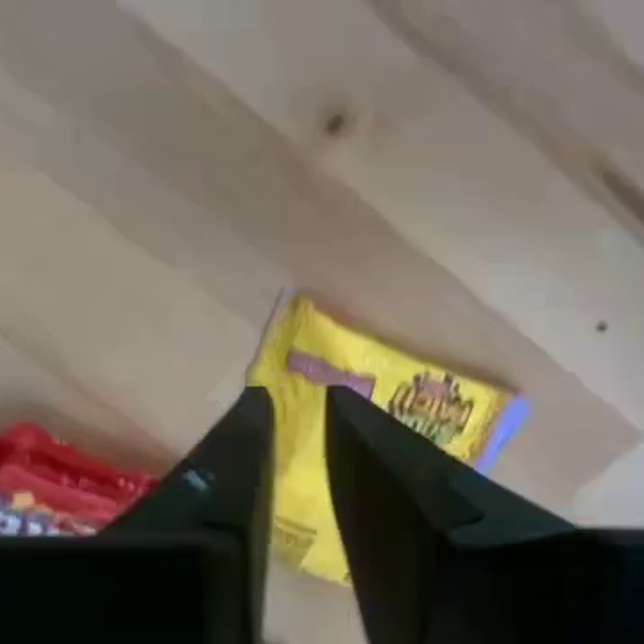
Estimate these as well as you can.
Which side of the photo is the red packet at (11, 483) not on, left or right?
Right

If a horizontal line swept down the image from its top edge, which would it touch first, the red packet at (11, 483) or the yellow packet at (317, 355)?
The yellow packet

To give the red packet at (11, 483) more sideways clearance from the yellow packet at (317, 355), which way should the red packet at (11, 483) be slid in the image, right or left?
Left

Scanning upward from the bottom edge of the image, which of the yellow packet at (317, 355) or the red packet at (11, 483) do you hit last?
The yellow packet

